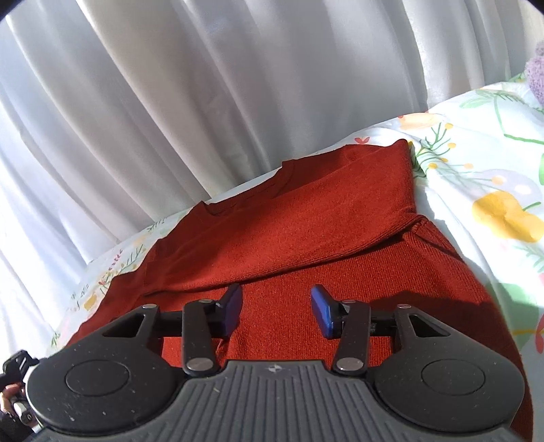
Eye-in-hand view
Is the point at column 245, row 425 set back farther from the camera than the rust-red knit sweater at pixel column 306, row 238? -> Nope.
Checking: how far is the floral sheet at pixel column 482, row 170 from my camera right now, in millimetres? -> Around 205 mm.
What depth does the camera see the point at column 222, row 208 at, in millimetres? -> Around 413 mm.
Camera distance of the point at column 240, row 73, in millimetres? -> Around 373 mm.
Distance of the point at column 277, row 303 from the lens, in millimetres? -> Around 229 mm.
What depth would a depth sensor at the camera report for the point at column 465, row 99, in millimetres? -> Around 265 mm.
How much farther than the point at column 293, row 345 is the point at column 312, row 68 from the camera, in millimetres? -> Around 178 mm.
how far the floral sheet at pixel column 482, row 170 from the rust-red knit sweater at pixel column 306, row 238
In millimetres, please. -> Around 218 mm.
